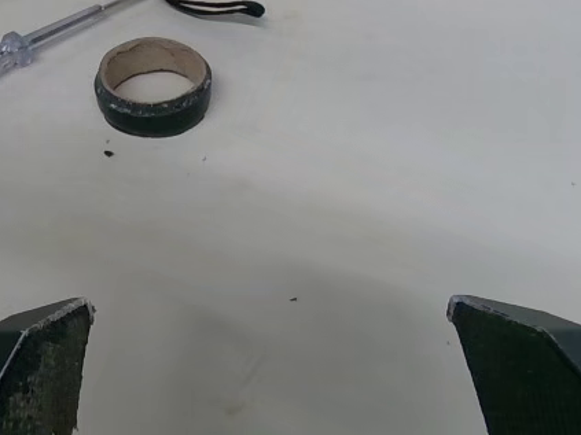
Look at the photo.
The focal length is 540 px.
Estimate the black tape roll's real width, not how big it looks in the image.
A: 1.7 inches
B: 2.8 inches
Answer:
A
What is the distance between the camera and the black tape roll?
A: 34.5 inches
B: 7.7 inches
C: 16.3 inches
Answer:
B
